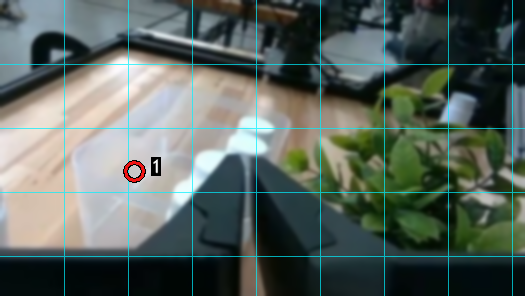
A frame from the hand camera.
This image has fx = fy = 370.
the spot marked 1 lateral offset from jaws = Left by 9.4 cm
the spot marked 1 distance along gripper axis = 23.9 cm
